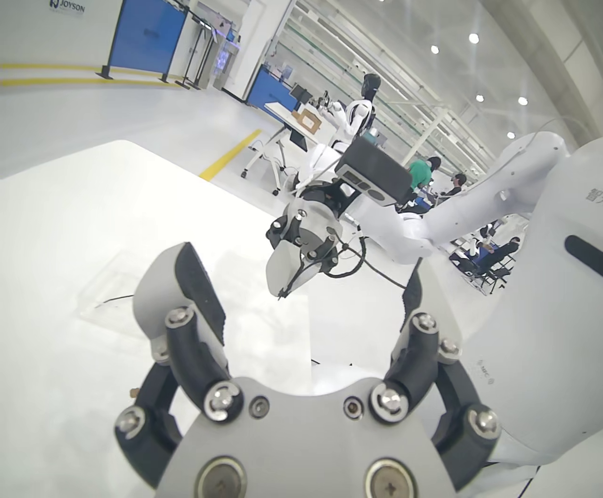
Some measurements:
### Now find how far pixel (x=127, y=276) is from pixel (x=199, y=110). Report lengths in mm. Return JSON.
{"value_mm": 3765}

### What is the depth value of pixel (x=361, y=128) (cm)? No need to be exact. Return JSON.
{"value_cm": 229}

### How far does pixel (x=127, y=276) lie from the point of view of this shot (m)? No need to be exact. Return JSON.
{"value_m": 0.34}

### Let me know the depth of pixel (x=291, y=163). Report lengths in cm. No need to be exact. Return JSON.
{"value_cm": 351}

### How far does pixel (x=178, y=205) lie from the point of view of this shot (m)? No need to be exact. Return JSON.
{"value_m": 0.52}

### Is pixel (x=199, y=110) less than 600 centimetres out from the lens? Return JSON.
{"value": true}

